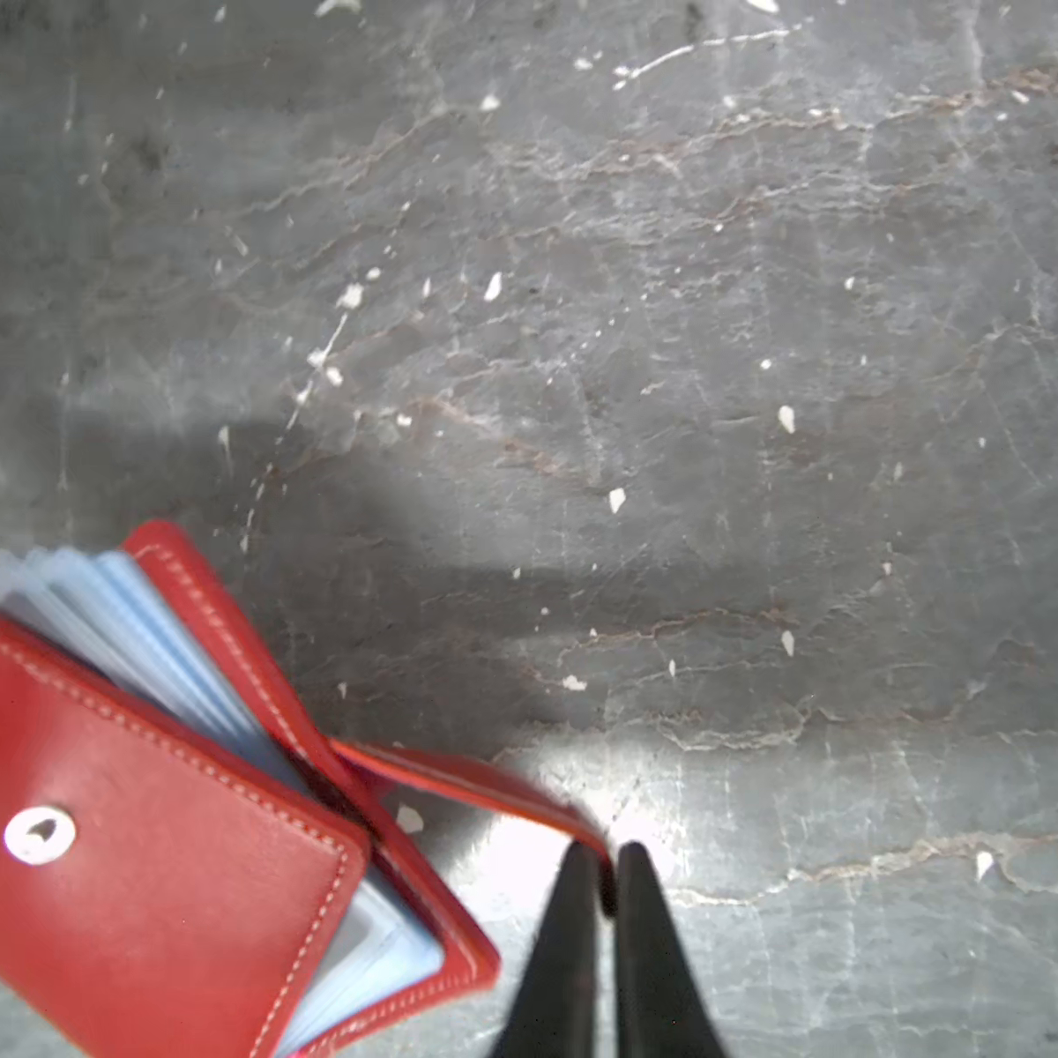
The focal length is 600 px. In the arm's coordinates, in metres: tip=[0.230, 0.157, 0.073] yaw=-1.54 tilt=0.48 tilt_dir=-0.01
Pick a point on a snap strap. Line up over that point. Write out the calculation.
Snap strap: pixel (469, 778)
Spot straight below the gripper: (601, 730)
Error right in the image: about -0.033 m
Error up in the image: about -0.008 m
Image right, in the arm's axes = (cos(yaw), sin(yaw)) = (cos(-1.54), sin(-1.54)) = (0.031, -1.000)
Image up, in the arm's axes = (-sin(yaw), cos(yaw)) = (1.000, 0.031)
Move = error right * image right + error up * image up = -0.033 * (0.031, -1.000) + (-0.008) * (1.000, 0.031) = (-0.009, 0.033) m
Target = tip + move = (0.230, 0.157) + (-0.009, 0.033) = (0.221, 0.190) m
Length of the move = sqrt((-0.009)^2 + 0.033^2) = 0.034 m
Lined up before moving (within 0.02 m)? 0.034 >= 0.02, so no
